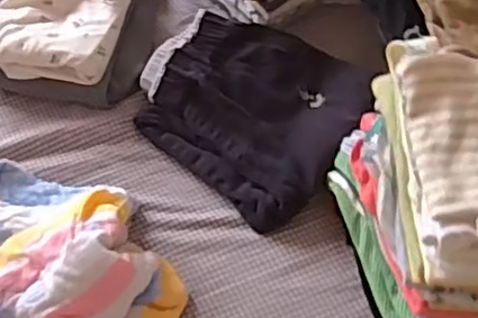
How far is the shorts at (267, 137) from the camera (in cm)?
69.9
